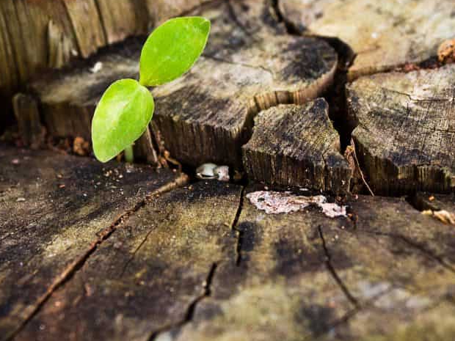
depth order the surface at (141, 4) vs the surface at (35, 270) - farther:
The surface at (141, 4).
camera-to-surface at (209, 73) distance:
225 mm.
spatial distance the small green leaf at (120, 117) to the green sprout at (134, 94):
7 mm.
sensor-to-green sprout distance:
201 mm.
measured depth of the small green leaf at (120, 117):
198 mm.
viewer distance to the surface at (390, 126):
199 mm.
